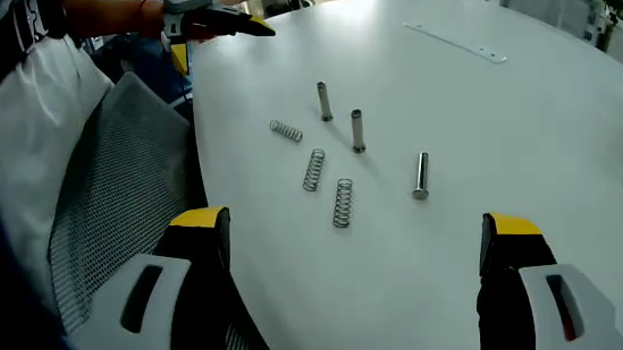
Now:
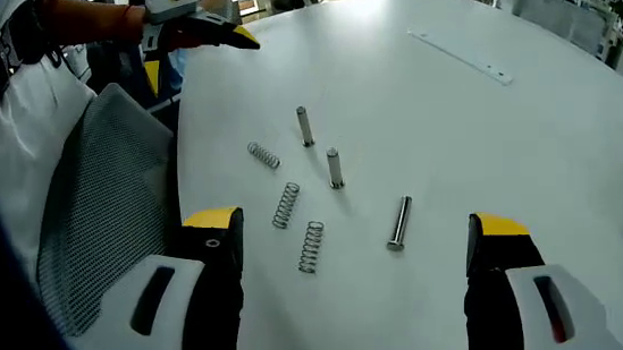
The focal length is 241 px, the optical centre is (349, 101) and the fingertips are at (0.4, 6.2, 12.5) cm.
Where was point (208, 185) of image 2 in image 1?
[231, 161]
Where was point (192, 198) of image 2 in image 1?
[214, 175]
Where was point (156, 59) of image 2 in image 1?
[182, 43]
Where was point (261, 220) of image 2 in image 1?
[291, 185]
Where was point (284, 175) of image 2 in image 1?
[307, 145]
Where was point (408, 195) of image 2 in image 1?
[424, 151]
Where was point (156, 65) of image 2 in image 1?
[183, 48]
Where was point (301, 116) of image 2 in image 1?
[321, 90]
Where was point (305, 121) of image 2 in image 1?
[325, 96]
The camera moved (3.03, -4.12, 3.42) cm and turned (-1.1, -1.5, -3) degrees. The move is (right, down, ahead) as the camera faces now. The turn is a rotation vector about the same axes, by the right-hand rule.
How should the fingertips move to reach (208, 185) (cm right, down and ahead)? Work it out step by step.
In image 1: (231, 161)
Lens distortion: too large to triangulate
Depth by eye ≈ 25.8 cm
Right of the camera ≈ -18.1 cm
Down from the camera ≈ 10.7 cm
Offset = (right, down, depth) − fingertips = (-18.1, 10.7, 25.8) − (0.4, 6.2, 12.5) = (-18.5, 4.5, 13.3) cm
Between the fingers? no
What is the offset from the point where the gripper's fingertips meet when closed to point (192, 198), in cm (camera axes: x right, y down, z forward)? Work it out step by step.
In image 1: (214, 175)
Lens distortion: too large to triangulate
Depth by eye ≈ 23.9 cm
Right of the camera ≈ -19.8 cm
Down from the camera ≈ 12.2 cm
Offset = (right, down, depth) − fingertips = (-19.8, 12.2, 23.9) − (0.4, 6.2, 12.5) = (-20.2, 6.0, 11.4) cm
Between the fingers? no
